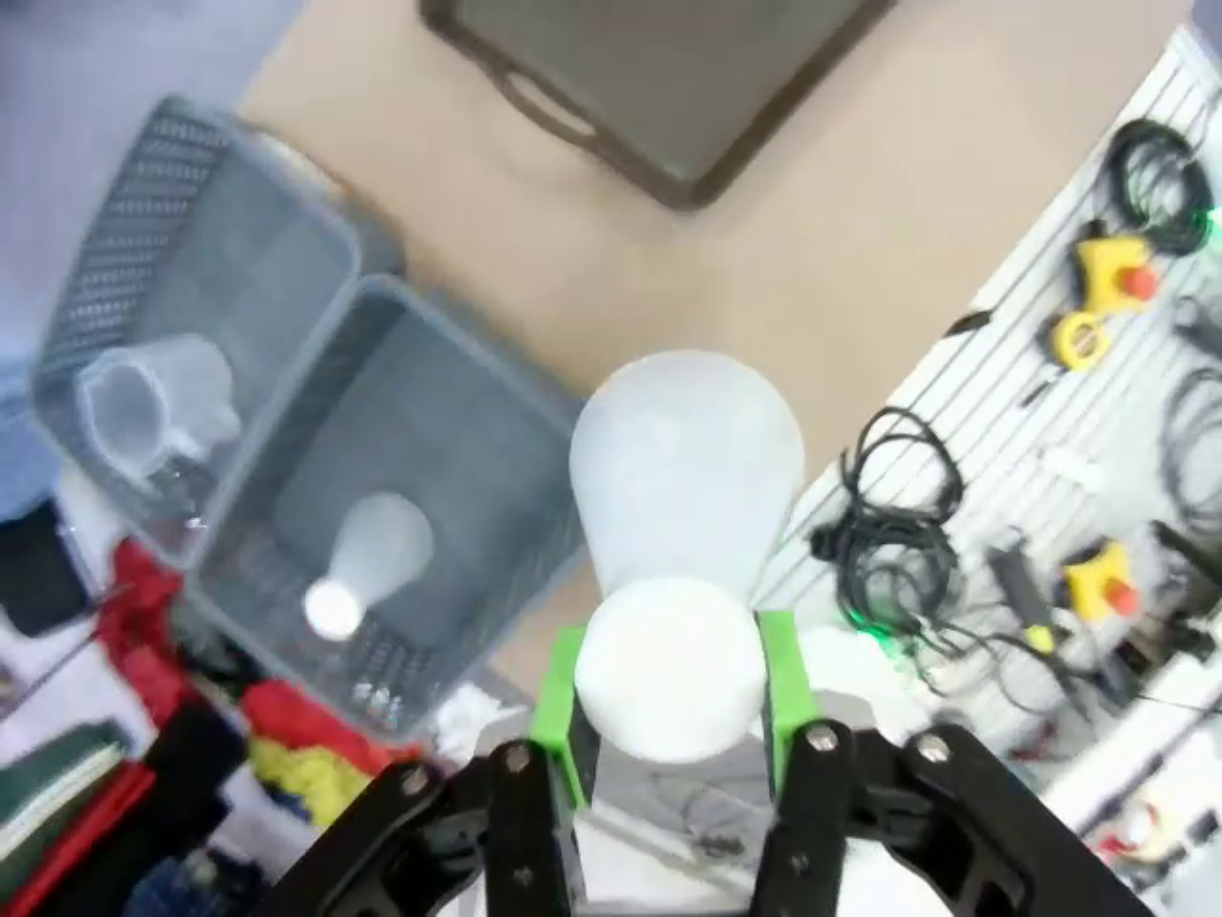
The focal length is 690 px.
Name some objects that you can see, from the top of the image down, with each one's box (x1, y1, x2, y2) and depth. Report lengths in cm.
dark brown tray: [420, 0, 894, 210]; 47.6 cm
gray plastic basket: [32, 97, 403, 569]; 51.0 cm
black coiled cable: [1104, 118, 1214, 256]; 57.6 cm
gray plastic basket: [189, 279, 582, 741]; 55.4 cm
yellow tape roll: [1050, 311, 1111, 371]; 62.1 cm
clear plastic pitcher: [78, 334, 241, 485]; 49.7 cm
clear plastic pitcher: [571, 352, 806, 764]; 18.6 cm
black coiled cable: [1159, 367, 1222, 539]; 66.1 cm
black coiled cable: [810, 407, 966, 642]; 73.3 cm
red cloth: [97, 539, 197, 728]; 146.0 cm
red cloth: [242, 680, 420, 776]; 154.7 cm
yellow cloth: [250, 737, 370, 827]; 149.0 cm

